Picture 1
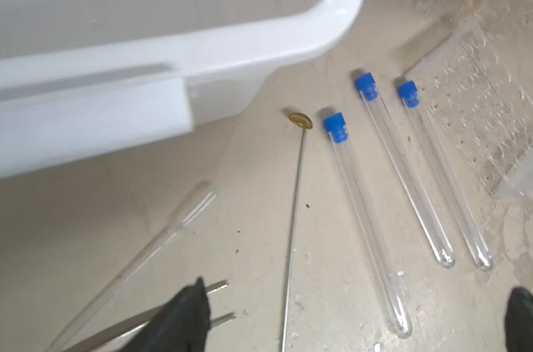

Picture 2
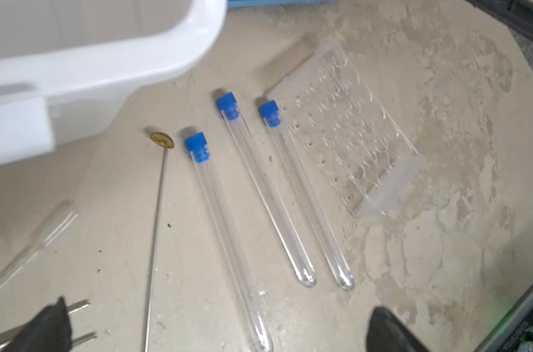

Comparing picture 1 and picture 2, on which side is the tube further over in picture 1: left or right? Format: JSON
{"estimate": "right"}
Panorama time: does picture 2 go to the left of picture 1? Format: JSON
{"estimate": "no"}
